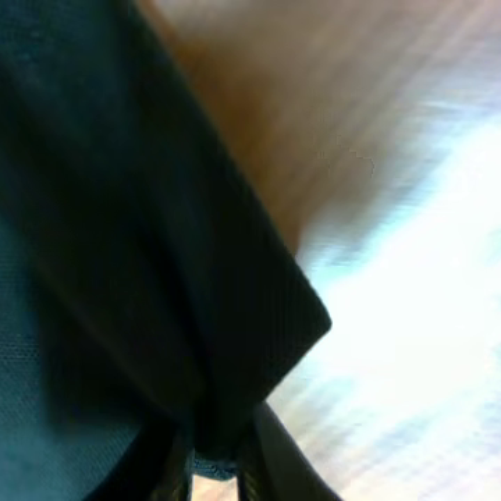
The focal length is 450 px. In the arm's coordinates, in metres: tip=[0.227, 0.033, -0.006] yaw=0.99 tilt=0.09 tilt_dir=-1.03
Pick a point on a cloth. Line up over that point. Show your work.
Cloth: pixel (48, 312)
Going straight down, the gripper lands at: (212, 414)
Gap right in the picture ≈ -0.030 m
Gap up in the picture ≈ 0.026 m
Picture right, in the arm's axes = (cos(yaw), sin(yaw)) = (cos(0.99), sin(0.99)) = (0.549, 0.836)
Picture up, in the arm's axes = (-sin(yaw), cos(yaw)) = (-0.836, 0.549)
Move = gap right × picture right + gap up × picture up = -0.030 × (0.549, 0.836) + 0.026 × (-0.836, 0.549) = (-0.038, -0.011) m
Target = tip + move = (0.227, 0.033) + (-0.038, -0.011) = (0.189, 0.022) m
Distance to move = √((-0.038)² + (-0.011)²) = 0.040 m
Lined up to begin with (within 0.02 m)? 0.040 ≥ 0.02, so no
